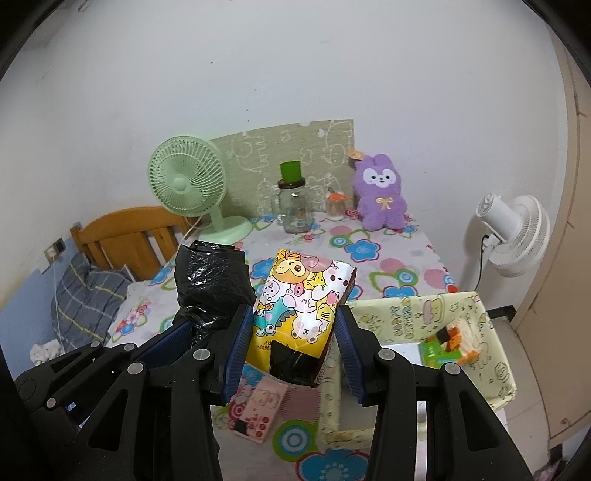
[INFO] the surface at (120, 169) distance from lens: 68 cm
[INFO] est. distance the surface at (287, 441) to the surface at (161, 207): 82 cm
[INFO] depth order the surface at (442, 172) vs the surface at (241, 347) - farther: The surface at (442, 172)
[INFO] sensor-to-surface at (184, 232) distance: 77 cm
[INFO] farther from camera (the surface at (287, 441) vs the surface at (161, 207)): The surface at (161, 207)
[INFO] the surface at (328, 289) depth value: 12 cm
